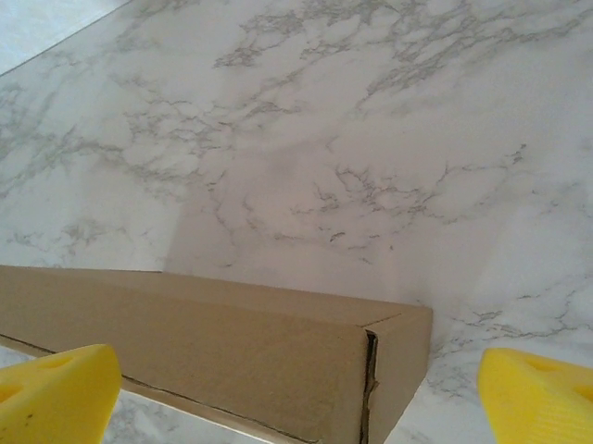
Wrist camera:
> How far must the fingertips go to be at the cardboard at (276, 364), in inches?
1.8 inches
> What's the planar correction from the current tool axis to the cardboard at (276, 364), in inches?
left 0.3 inches and down 1.3 inches
